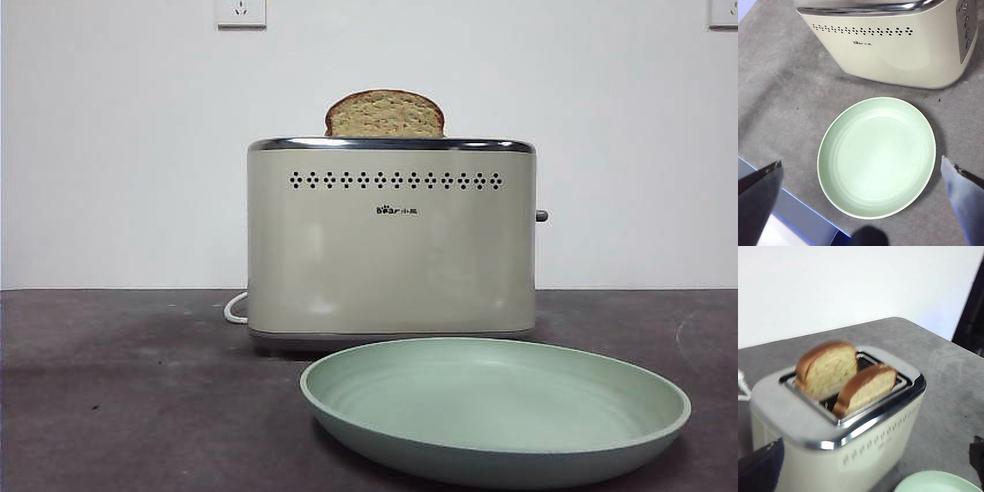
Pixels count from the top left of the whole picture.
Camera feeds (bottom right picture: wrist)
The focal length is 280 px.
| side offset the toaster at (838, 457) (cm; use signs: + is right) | -4.6 |
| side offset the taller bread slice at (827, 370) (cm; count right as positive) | -7.3 |
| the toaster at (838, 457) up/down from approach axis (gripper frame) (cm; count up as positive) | -11.1 |
